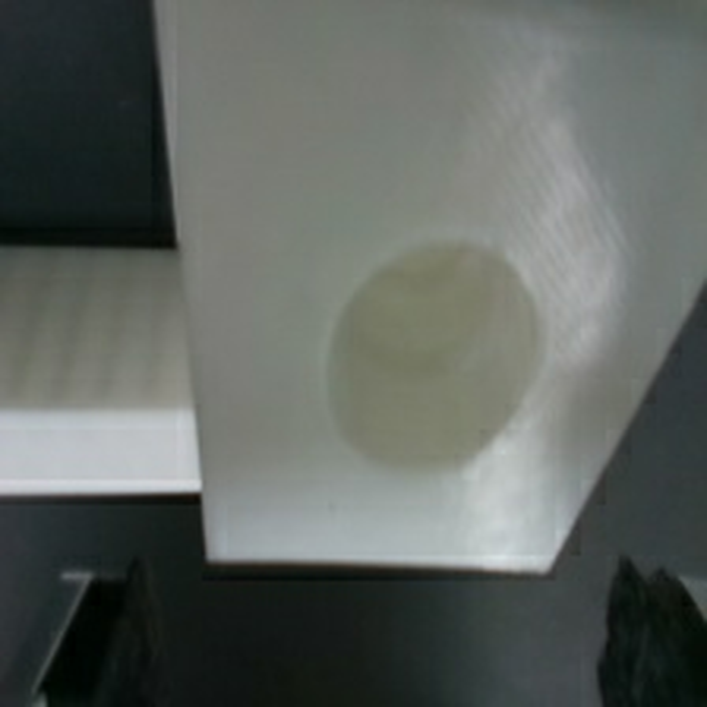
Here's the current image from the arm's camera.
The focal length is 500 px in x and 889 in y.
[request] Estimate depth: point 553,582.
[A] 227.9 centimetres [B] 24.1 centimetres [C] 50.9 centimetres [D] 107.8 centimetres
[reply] [B]
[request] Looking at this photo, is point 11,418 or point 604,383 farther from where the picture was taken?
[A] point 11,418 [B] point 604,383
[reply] [A]
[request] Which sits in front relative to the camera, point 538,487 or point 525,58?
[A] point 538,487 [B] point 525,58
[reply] [B]
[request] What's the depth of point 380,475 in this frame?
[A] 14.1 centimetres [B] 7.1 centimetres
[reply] [B]
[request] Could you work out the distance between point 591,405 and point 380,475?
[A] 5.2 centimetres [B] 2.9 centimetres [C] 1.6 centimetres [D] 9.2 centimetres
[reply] [B]
